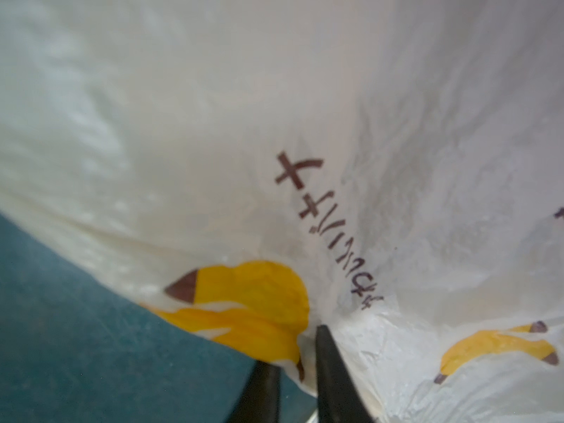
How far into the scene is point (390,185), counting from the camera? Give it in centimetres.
approximately 7.7 cm
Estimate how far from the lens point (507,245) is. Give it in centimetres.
approximately 9.5 cm
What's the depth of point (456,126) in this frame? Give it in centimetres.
approximately 6.8 cm
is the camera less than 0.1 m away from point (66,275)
yes
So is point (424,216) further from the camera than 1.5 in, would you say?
yes
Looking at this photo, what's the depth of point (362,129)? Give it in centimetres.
approximately 6.8 cm
